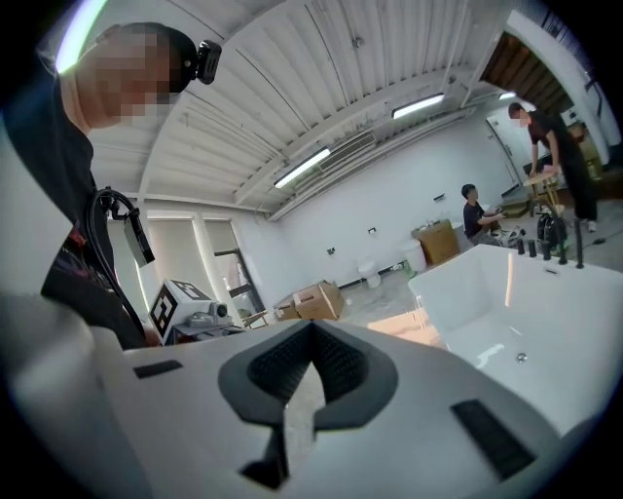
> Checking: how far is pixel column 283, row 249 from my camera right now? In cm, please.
Close to 354.4 centimetres.
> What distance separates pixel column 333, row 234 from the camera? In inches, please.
About 132.1 inches from the camera.
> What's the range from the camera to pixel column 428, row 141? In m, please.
That's 2.331 metres.
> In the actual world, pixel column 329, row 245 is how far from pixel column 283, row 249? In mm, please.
Looks like 1104 millimetres.
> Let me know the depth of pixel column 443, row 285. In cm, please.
Close to 84.9 centimetres.
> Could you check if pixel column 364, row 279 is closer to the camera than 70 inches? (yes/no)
no
